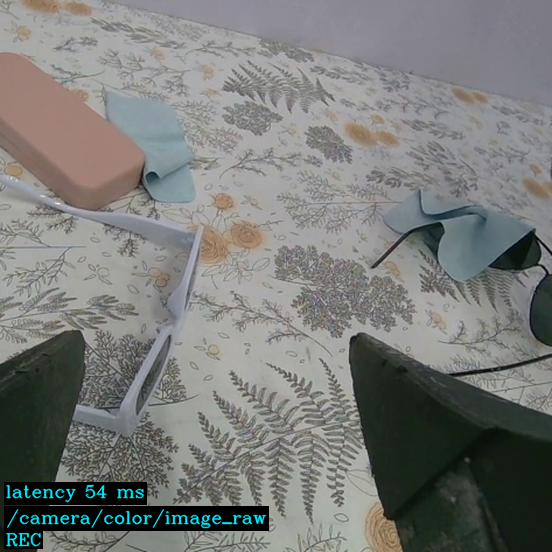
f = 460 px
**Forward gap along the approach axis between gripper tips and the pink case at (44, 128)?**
22.7 cm

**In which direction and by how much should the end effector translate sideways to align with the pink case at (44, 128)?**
left 13.2 cm

